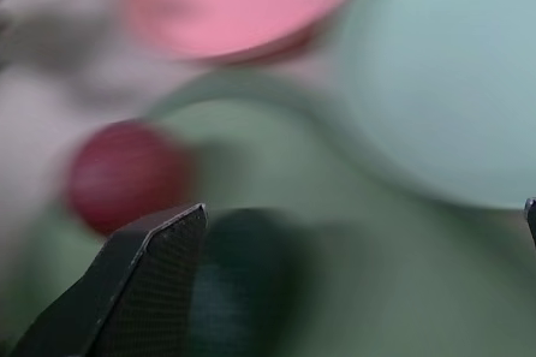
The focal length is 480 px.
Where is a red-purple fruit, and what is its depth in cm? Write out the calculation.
Position in the image: (123, 174)
Edges: (65, 197), (183, 148)
Size in the image = √((183 − 65)² + (197 − 148)²) = 128 px
Actual size ≈ 5.8 cm
Depth = focal length × actual size ÷ size in the image = 480 × 5.8 ÷ 128 = 21.8 cm
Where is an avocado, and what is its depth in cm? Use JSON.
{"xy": [236, 302], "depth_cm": 17.1}
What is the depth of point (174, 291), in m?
0.08
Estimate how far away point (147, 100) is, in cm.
30.8
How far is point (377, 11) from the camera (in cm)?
27.1
